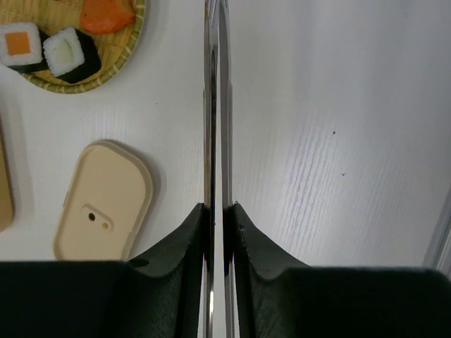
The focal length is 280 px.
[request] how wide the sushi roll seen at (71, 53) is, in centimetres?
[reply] Maybe 4.7cm.
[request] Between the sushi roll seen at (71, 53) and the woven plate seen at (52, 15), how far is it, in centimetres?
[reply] Roughly 6.5cm in a straight line.
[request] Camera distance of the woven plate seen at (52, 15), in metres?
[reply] That's 0.284m.
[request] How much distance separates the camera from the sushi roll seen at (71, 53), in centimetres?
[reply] 25.9cm.
